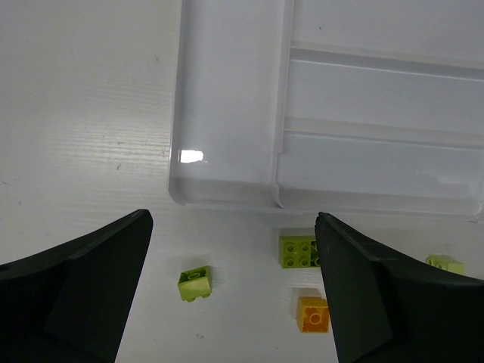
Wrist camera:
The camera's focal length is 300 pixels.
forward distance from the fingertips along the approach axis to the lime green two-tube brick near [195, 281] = 1.3 in
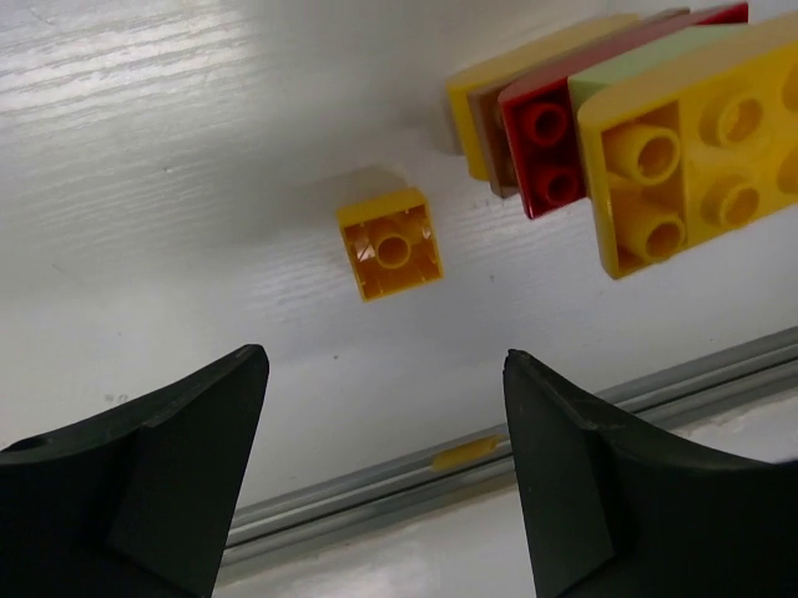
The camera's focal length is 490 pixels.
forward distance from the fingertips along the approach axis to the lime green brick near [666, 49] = 1.0 in
